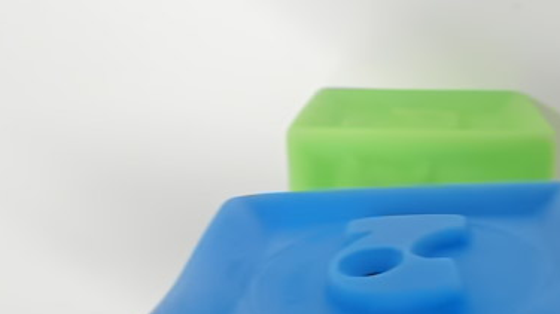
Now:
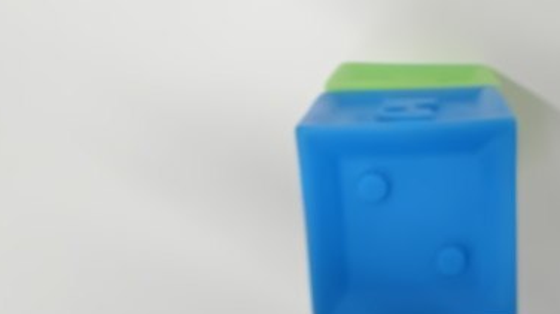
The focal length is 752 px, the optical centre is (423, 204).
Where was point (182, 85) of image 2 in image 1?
[99, 117]
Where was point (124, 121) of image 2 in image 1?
[20, 166]
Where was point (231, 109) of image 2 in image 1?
[168, 150]
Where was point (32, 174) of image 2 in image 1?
out of view
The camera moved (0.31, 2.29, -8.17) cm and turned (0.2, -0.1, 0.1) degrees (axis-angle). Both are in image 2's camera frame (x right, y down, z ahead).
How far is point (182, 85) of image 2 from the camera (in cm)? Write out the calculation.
In image 1: (99, 117)
Lens distortion: small
Corrected for the turn = (99, 117) rotated by (-0.2, 0.1, -0.1) degrees = (101, 120)
Parallax in x = 101 − 182 = -81 px
Pixels from centre = 101 − 423 = -322 px
Depth = (focal length × move right − pixels from centre × move ahead) / parallax = (752 × 0.31 − (-322) × (-8.17)) / (-81) = (233.12 − 2630.74) / (-81) = -2397.62 / (-81) = 29.6 cm
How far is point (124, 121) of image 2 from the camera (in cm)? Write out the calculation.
In image 1: (20, 166)
Lens distortion: small
Corrected for the turn = (20, 166) rotated by (-0.2, 0.1, -0.1) degrees = (22, 169)
Parallax in x = 22 − 124 = -102 px
Pixels from centre = 22 − 423 = -401 px
Depth = (focal length × move right − pixels from centre × move ahead) / parallax = (752 × 0.31 − (-401) × (-8.17)) / (-102) = (233.12 − 3276.17) / (-102) = -3043.05 / (-102) = 29.8 cm
